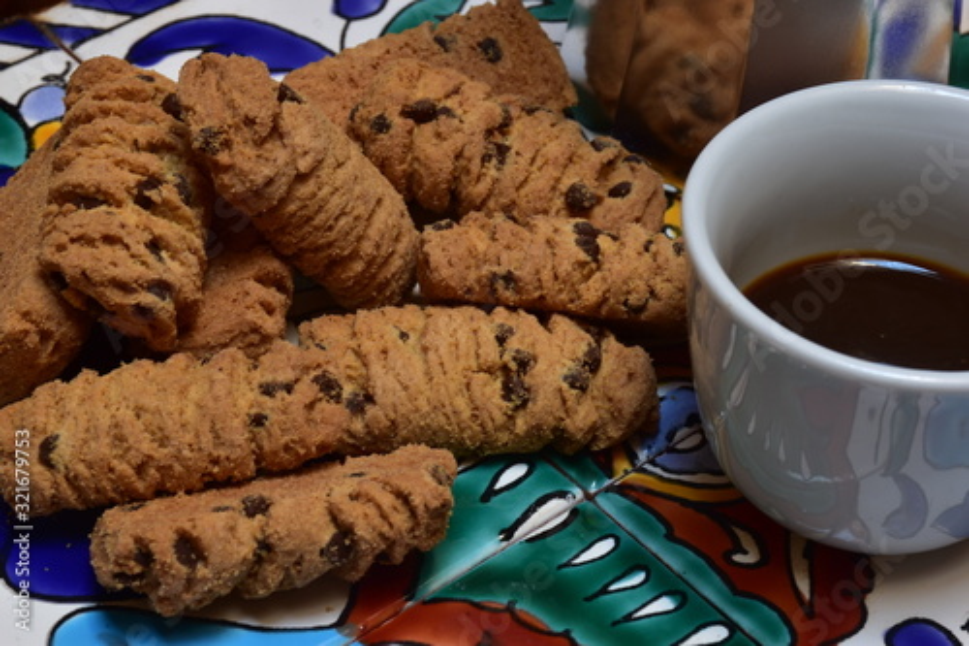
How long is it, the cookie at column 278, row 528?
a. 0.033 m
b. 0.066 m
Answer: b
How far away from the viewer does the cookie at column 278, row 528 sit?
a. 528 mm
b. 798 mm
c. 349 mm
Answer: c
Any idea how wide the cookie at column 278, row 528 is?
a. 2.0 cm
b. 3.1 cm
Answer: a
